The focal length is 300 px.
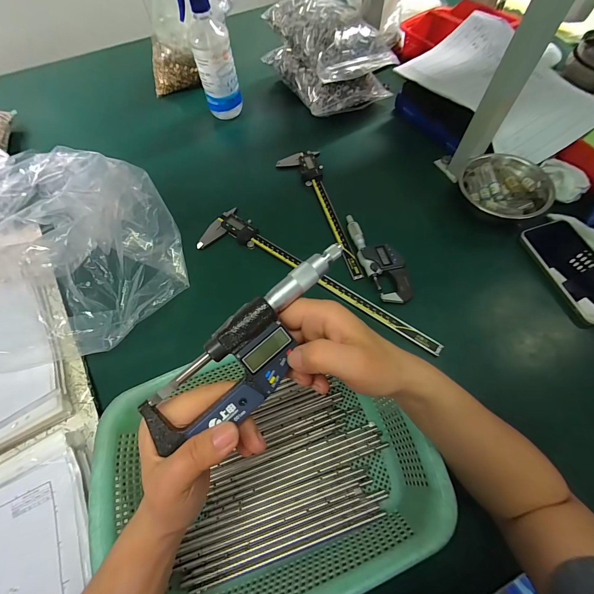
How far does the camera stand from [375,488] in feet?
0.999

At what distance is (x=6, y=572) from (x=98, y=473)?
0.138m

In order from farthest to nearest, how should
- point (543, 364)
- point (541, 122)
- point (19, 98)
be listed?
point (19, 98) > point (541, 122) > point (543, 364)

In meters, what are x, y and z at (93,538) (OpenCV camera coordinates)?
(-0.170, 0.202, 0.247)

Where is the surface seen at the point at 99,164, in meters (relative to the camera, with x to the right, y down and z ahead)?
(-0.305, -0.204, 0.457)

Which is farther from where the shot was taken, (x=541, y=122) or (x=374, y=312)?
(x=541, y=122)

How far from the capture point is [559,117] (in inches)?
18.66

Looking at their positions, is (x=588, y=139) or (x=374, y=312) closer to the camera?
(x=374, y=312)

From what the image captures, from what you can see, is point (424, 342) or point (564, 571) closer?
point (564, 571)

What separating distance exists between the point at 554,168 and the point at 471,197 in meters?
0.165

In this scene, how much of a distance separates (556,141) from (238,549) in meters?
0.697

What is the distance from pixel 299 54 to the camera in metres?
0.563

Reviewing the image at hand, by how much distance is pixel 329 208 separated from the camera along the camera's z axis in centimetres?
48.8

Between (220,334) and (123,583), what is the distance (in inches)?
6.59

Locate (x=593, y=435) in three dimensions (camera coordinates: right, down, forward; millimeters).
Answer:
(356, 166, 355)

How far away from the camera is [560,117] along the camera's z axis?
18.64 inches

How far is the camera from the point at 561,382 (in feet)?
1.276

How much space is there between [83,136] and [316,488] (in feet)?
2.774

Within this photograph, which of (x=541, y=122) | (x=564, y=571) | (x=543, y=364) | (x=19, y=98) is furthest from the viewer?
(x=19, y=98)

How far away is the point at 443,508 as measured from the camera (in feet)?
0.780

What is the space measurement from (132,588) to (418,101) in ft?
2.412

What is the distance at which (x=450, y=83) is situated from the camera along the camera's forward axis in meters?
0.519

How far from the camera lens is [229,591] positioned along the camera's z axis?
270 millimetres
